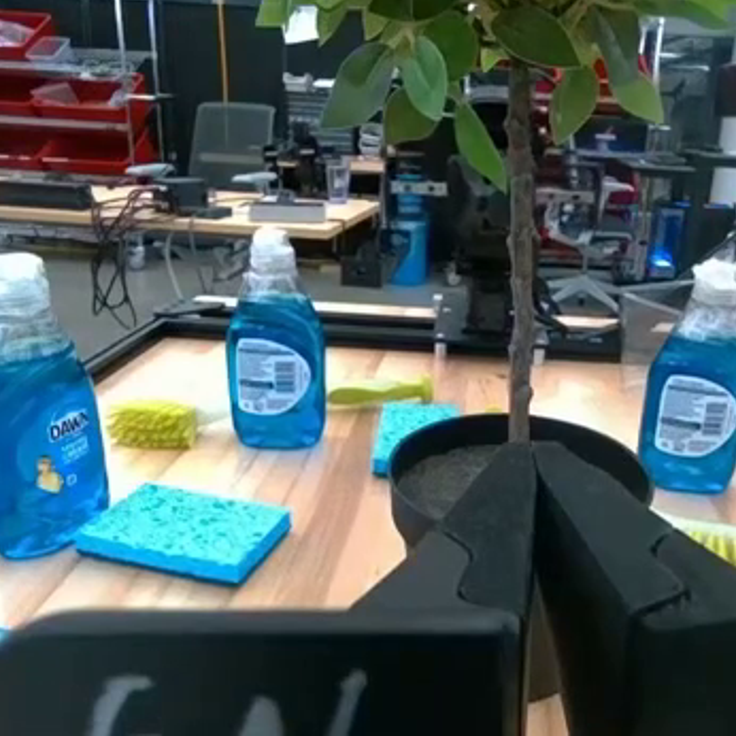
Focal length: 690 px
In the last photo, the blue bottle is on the right.
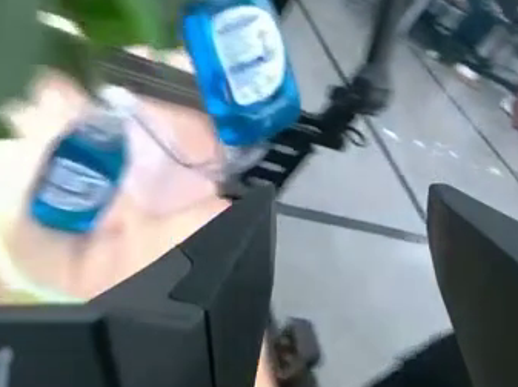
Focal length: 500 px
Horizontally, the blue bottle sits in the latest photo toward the left.
